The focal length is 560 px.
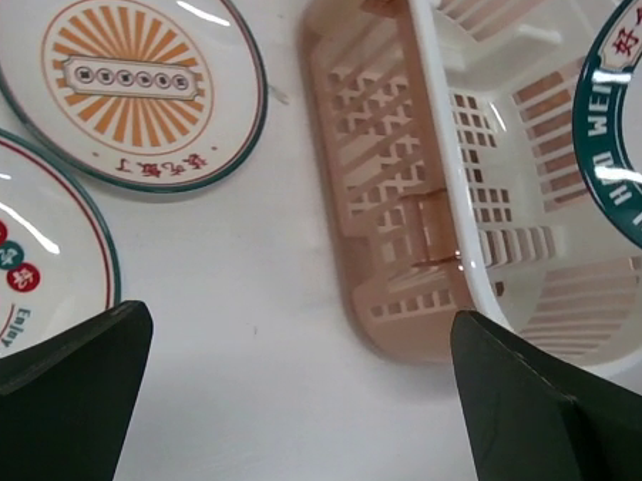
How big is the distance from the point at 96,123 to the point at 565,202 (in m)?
0.474

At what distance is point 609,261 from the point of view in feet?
1.783

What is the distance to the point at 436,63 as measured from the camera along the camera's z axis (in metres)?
0.351

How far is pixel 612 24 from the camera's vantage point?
330 mm

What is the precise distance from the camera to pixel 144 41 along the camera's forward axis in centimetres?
41.8

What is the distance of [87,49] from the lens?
1.284ft

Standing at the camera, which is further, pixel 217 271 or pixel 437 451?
pixel 437 451

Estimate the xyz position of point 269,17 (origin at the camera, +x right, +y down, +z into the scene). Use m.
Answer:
(-0.046, -0.198, 0.501)

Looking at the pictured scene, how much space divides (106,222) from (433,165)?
0.217m

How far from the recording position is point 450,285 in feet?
1.120

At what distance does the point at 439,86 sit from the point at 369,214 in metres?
0.117

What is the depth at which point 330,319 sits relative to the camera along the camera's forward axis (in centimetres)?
46.0

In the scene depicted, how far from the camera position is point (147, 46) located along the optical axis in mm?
419

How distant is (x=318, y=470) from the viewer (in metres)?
0.419

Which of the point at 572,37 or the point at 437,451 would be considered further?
the point at 572,37

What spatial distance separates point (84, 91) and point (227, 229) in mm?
137

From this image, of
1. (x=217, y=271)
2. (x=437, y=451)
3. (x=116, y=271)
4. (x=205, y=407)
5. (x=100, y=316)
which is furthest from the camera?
(x=437, y=451)

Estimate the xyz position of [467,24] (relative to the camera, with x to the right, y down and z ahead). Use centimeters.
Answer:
(15.8, -23.2, 60.4)

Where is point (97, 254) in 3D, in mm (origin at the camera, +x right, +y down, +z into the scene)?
(-141, 9, 353)

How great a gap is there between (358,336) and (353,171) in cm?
13.8

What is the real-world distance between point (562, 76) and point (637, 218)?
0.986ft

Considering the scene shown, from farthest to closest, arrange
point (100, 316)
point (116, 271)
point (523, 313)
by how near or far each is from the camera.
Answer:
point (523, 313) → point (116, 271) → point (100, 316)

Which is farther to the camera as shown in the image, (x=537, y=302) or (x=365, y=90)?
(x=537, y=302)
